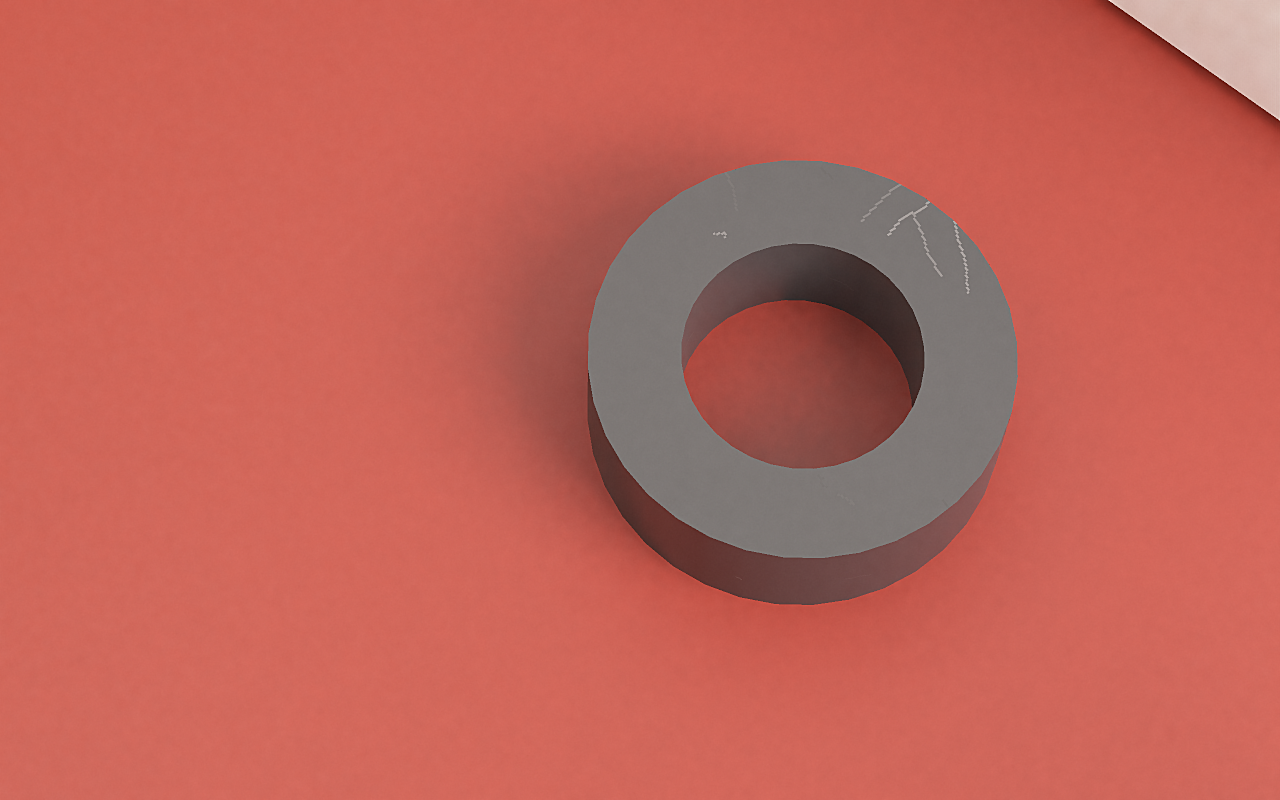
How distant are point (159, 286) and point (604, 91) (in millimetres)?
68

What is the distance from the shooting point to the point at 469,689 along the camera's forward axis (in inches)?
18.53

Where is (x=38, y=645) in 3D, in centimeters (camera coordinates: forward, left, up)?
(47.2, 7.9, -3.2)

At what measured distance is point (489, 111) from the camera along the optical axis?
0.50 m

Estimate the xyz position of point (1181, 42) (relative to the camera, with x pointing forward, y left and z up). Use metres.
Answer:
(0.501, -0.076, 0.050)

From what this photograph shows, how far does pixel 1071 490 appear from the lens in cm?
48.2

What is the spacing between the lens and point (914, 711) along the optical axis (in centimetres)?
47.1

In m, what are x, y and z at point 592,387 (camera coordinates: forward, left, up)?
(0.466, 0.006, 0.002)

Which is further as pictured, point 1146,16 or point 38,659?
point 1146,16

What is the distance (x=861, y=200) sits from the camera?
477mm

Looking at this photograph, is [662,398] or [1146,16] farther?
[1146,16]

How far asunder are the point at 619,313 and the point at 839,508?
1.55 inches

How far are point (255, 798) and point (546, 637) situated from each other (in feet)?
0.14

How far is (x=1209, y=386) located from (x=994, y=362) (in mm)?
37

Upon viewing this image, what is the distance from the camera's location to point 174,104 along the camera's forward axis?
0.50 m

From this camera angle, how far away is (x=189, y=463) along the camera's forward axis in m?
0.48

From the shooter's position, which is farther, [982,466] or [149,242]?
[149,242]

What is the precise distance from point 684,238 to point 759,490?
0.04 meters

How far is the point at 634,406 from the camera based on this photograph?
46.5 cm

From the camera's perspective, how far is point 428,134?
501 millimetres
